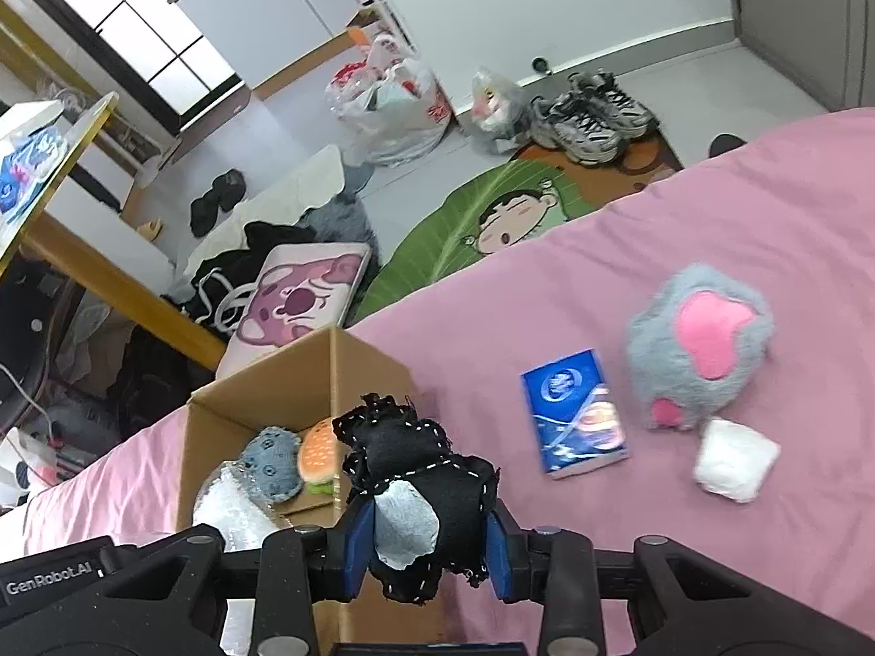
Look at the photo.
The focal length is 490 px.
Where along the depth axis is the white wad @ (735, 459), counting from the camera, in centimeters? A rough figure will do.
About 22 centimeters
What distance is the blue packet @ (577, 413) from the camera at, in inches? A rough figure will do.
About 11 inches
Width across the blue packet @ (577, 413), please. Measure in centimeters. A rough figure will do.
About 5 centimeters
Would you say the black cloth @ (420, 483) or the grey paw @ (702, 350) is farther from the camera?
The grey paw
